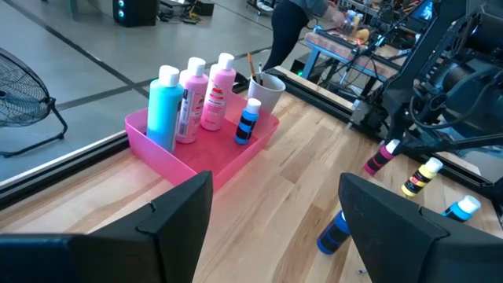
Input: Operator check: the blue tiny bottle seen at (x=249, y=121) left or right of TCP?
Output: Left.
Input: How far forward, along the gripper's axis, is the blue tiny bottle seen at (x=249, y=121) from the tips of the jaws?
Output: 40.2 cm.
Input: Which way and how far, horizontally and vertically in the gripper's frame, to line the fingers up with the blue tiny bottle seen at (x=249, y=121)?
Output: 1.9 cm to the left and 7.8 cm down.
